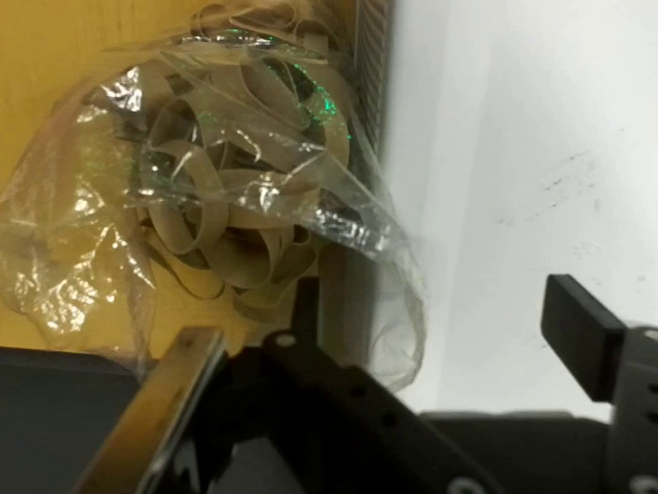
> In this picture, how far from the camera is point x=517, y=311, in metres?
Point x=517, y=311 sits about 0.257 metres away.
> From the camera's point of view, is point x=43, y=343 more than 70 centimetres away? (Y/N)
N.
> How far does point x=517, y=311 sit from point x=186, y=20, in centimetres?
Approximately 28.0 centimetres.
